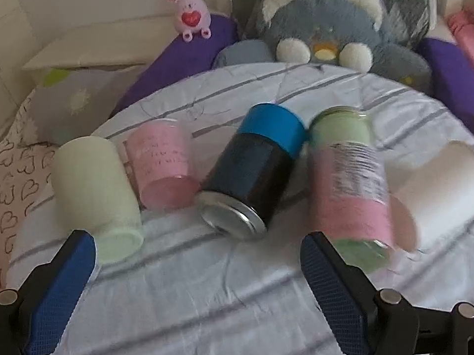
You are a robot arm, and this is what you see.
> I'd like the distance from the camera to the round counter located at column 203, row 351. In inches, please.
7.7 inches
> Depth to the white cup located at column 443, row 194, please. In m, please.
0.178 meters
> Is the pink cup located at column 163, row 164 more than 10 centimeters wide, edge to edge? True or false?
False
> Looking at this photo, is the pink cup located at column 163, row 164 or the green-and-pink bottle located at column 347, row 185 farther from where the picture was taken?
The pink cup
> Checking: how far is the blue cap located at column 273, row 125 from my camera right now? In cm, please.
26.2 centimeters
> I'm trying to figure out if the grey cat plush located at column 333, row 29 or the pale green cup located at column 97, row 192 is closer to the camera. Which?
The pale green cup
